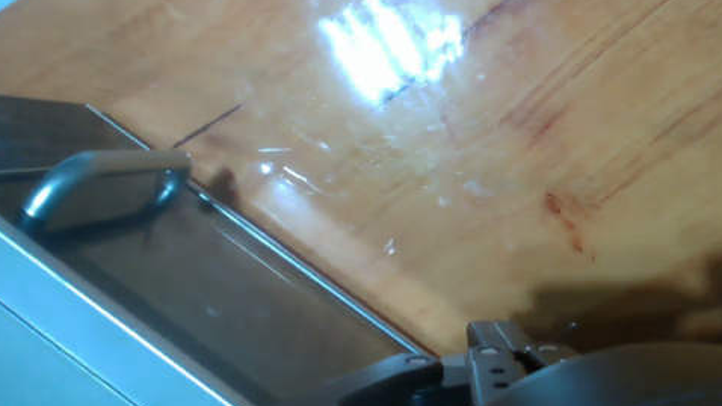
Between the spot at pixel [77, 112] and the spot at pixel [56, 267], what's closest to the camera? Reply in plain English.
Looking at the spot at pixel [77, 112] and the spot at pixel [56, 267], what sits nearer the lens is the spot at pixel [56, 267].

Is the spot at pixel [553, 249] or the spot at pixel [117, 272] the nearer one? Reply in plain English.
In the comparison between the spot at pixel [553, 249] and the spot at pixel [117, 272], the closer to the camera is the spot at pixel [117, 272].

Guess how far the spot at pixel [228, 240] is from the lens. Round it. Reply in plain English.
From the lens, the spot at pixel [228, 240] is about 48 cm away.

